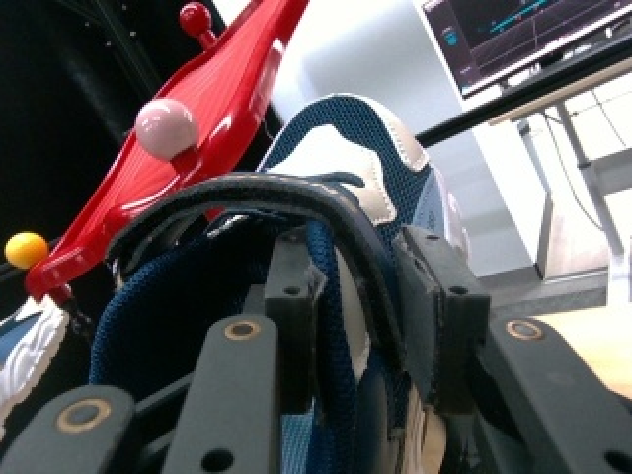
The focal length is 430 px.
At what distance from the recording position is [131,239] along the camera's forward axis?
0.114 meters

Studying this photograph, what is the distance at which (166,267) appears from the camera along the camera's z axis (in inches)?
4.28

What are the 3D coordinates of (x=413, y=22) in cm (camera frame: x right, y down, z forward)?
(34.7, -76.0, 151.0)

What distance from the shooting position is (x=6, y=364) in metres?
0.402

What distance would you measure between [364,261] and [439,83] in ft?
5.375

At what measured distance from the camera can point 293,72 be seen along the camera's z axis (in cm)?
174.3

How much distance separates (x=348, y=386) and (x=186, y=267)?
0.181 feet

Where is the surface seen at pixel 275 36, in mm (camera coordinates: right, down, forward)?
(-27, -136, 291)

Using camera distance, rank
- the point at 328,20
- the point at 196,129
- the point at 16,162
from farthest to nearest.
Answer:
the point at 328,20
the point at 16,162
the point at 196,129

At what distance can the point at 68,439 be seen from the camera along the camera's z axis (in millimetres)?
51

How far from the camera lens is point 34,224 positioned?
119.2cm

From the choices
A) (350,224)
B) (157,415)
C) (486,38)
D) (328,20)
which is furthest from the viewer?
(328,20)

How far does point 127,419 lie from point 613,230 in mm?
1844

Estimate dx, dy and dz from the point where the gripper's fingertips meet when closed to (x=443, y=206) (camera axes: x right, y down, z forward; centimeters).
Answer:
(3.6, -1.7, 4.2)

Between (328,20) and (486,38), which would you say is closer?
(486,38)

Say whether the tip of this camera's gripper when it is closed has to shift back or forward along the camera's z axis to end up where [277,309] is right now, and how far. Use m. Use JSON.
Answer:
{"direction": "back", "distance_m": 0.038}

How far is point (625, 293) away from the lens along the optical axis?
1360 mm

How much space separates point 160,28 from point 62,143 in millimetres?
543

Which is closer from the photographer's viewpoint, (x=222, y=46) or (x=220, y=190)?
(x=220, y=190)

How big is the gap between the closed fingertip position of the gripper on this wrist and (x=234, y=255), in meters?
0.037

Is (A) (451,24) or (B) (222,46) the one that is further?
(A) (451,24)

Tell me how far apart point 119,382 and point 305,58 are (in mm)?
1765

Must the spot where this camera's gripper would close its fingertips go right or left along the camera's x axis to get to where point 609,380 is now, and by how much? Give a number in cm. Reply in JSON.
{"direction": "right", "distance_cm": 24.6}

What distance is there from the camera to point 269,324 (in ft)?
0.230

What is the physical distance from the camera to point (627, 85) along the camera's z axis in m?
1.652

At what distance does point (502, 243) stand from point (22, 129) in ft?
5.571

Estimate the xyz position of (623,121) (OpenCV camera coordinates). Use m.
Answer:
(1.172, -0.441, 1.611)
